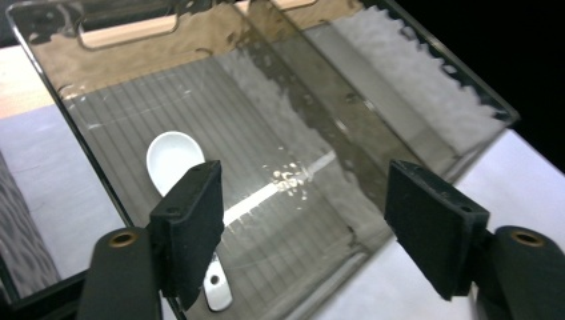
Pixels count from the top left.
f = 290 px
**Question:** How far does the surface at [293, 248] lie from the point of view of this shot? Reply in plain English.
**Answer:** Approximately 235mm.

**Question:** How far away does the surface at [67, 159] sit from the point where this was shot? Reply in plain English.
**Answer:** Around 221mm.

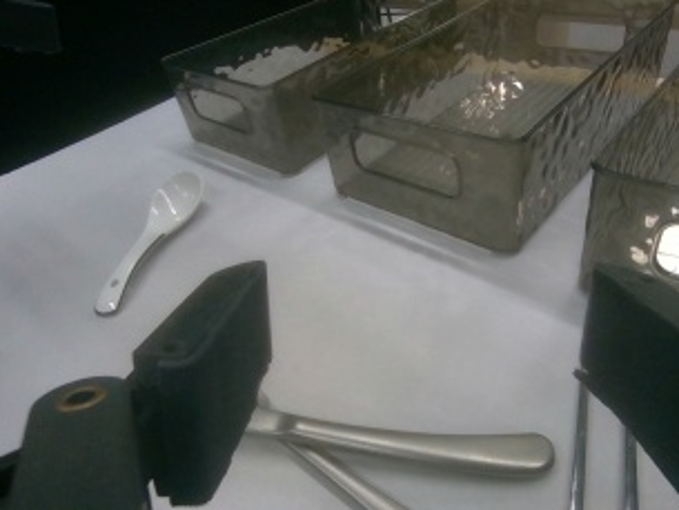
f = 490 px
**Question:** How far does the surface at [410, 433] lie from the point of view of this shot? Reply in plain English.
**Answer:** Approximately 204mm.

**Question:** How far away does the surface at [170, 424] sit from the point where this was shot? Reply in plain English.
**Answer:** Around 68mm.

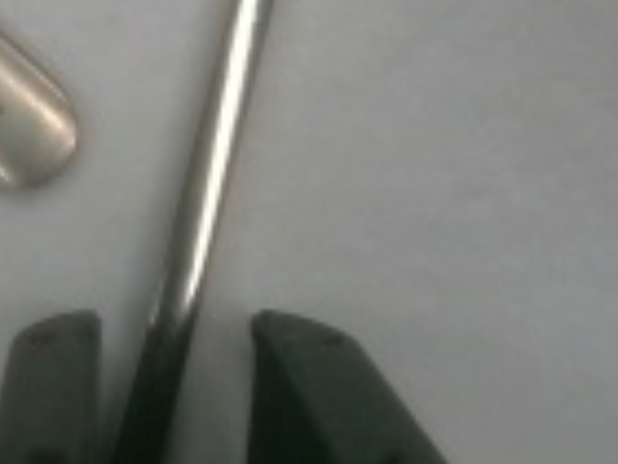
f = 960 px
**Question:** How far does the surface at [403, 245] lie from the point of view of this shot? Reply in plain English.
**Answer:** Approximately 117mm.

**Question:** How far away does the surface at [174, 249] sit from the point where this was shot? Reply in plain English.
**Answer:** Around 111mm.

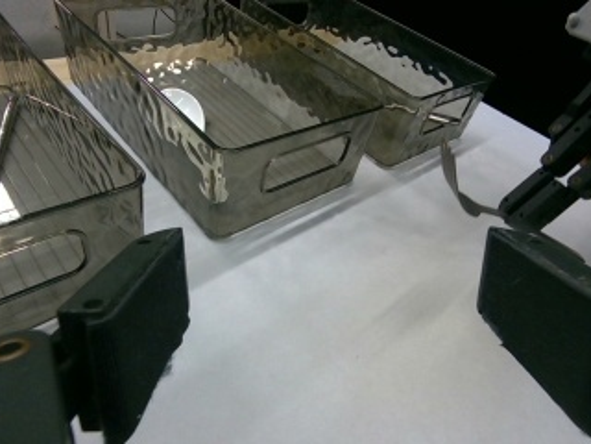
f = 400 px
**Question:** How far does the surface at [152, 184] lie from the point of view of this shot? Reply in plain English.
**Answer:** Approximately 306mm.

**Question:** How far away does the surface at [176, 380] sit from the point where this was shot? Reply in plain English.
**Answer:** Around 206mm.

